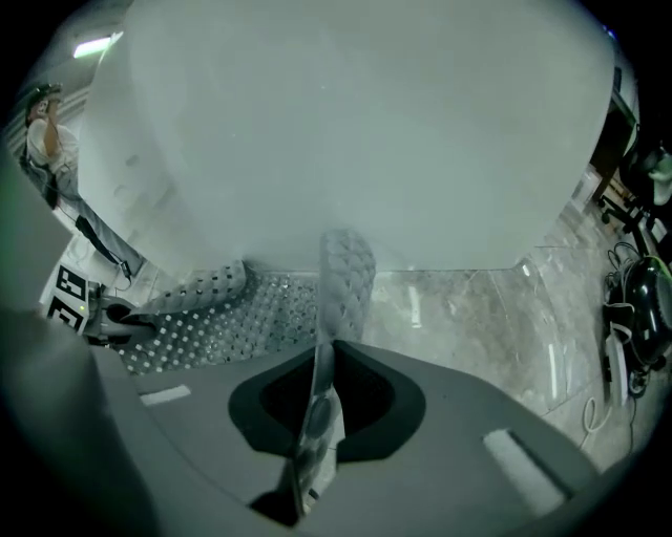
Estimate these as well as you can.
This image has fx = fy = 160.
Estimate the distance from the camera to the spot at pixel (300, 294). Roughly is fine. 334mm
Estimate how far from the lens the spot at pixel (271, 237) is. Roughly is fine. 289mm
I need to know: is the spot at pixel (467, 199) nearer the camera than the spot at pixel (281, 271) is? yes
Not the pixel distance, the real one: how far is the spot at pixel (271, 237) from the spot at pixel (219, 173)? Roughly is fine. 142mm
what is distance of the spot at pixel (219, 173) to the camera
Roughly is fine. 184mm
